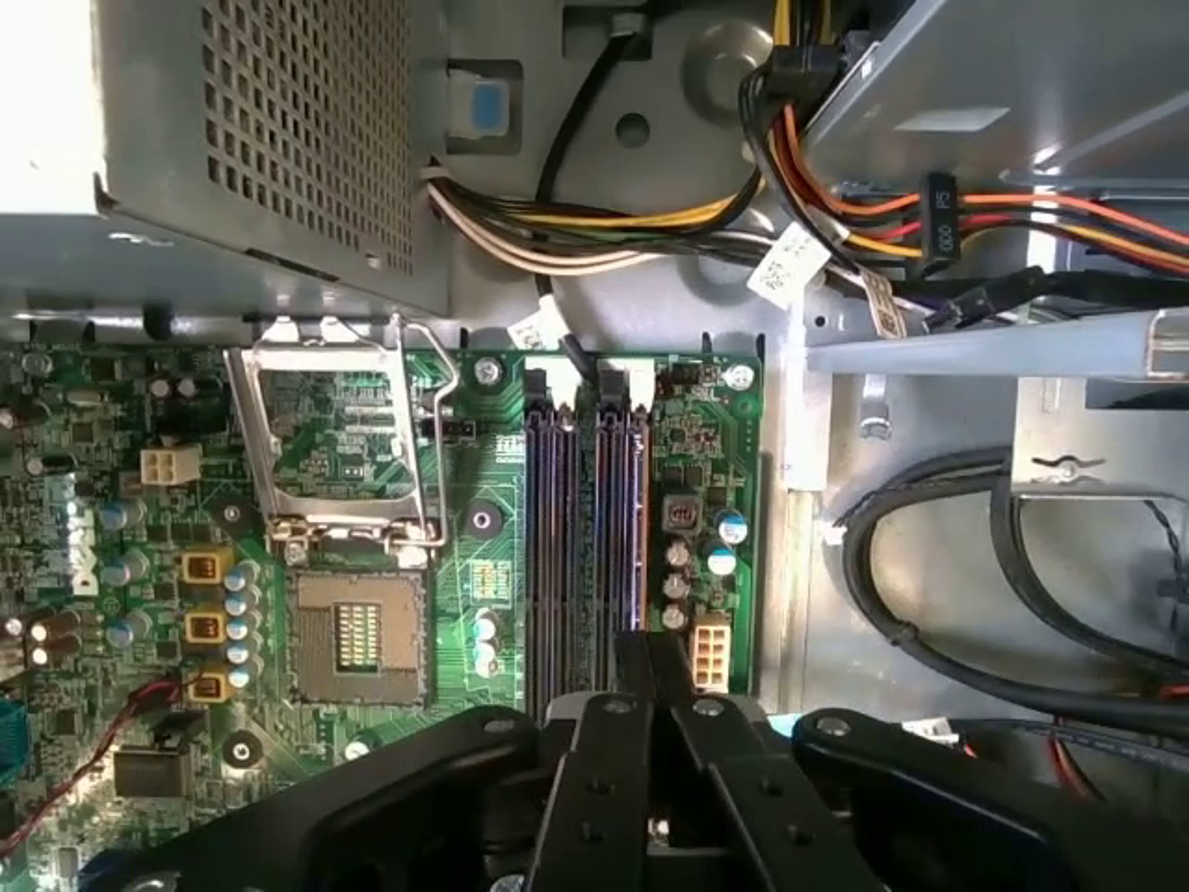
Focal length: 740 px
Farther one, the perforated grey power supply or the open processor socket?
the open processor socket

